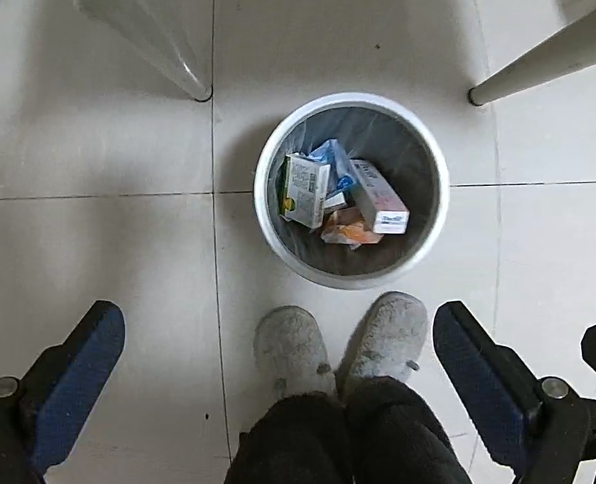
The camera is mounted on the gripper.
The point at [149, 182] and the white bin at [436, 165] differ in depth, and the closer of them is the white bin at [436, 165].
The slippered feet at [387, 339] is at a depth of 27 inches.
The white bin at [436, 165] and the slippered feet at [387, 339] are 14 inches apart.
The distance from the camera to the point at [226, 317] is 29 inches.
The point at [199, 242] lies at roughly 29 inches from the camera.
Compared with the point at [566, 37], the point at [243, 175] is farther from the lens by 13 inches.
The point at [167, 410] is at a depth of 30 inches.
